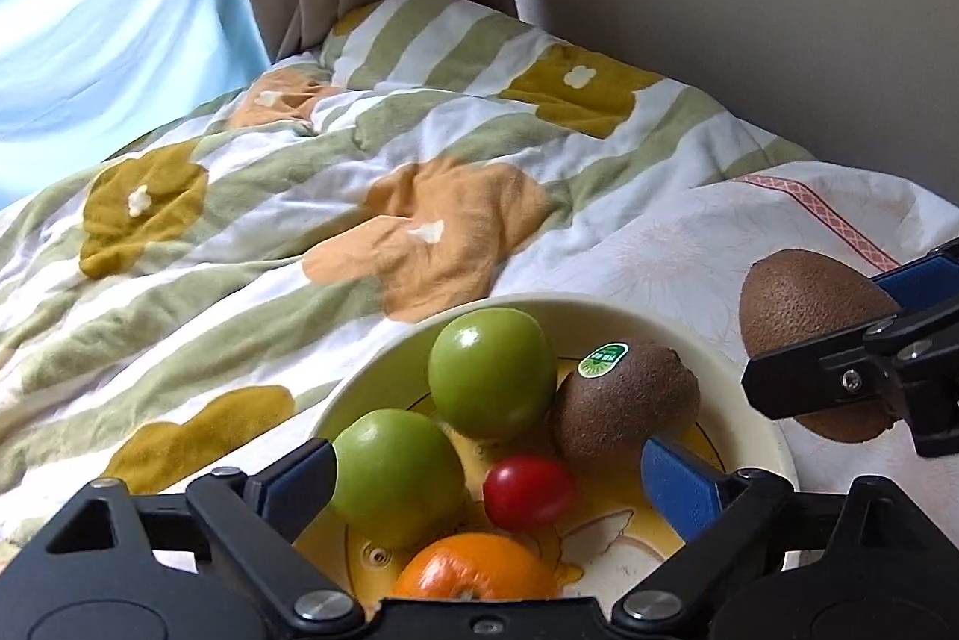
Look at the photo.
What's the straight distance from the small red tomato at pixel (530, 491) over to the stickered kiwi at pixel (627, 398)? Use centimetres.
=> About 5.1 cm
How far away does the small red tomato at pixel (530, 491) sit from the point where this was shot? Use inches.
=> About 7.9 in
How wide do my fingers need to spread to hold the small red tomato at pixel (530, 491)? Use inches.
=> About 1.5 in
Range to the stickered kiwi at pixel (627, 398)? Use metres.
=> About 0.205 m
